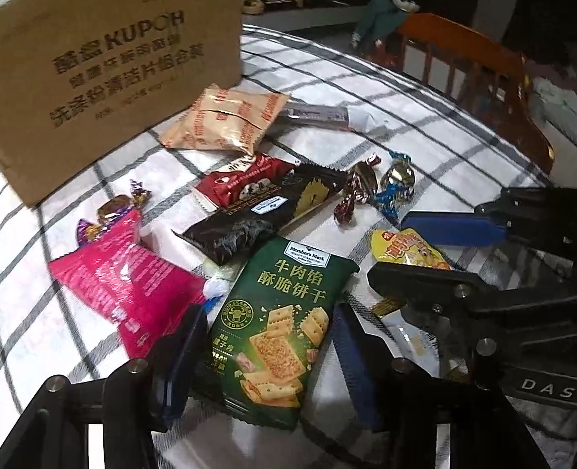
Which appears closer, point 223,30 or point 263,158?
point 263,158

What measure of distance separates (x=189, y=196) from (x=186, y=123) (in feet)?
0.18

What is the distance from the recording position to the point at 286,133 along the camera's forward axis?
0.708ft

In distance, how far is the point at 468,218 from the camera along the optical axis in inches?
5.09

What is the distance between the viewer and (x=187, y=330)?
3.73 inches

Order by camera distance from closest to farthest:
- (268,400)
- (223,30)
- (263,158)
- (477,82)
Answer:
(268,400)
(263,158)
(223,30)
(477,82)

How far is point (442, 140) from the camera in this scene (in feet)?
0.76

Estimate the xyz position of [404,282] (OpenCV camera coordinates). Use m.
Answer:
(0.050, 0.020, 0.117)

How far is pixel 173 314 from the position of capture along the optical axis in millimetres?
117

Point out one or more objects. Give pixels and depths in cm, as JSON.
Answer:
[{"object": "yellow quail-egg pouch", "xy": [405, 248], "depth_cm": 13.7}, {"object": "black packet", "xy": [268, 208], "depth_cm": 14.9}, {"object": "brown cardboard box", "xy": [96, 70], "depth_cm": 14.2}, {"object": "wooden chair", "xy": [477, 74], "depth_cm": 43.7}, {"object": "green cracker packet", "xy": [277, 331], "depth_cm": 11.2}, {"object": "pink packet", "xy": [130, 284], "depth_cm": 10.8}]

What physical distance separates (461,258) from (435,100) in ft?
0.70

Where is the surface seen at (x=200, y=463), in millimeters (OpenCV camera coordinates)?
(-35, 95, 90)

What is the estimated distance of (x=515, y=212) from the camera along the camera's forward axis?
4.56 inches

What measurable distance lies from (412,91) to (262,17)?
2137 mm

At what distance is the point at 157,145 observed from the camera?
0.20 m

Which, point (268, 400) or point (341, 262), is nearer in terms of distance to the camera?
point (268, 400)

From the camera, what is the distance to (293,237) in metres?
0.16

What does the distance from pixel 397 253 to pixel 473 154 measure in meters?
0.17
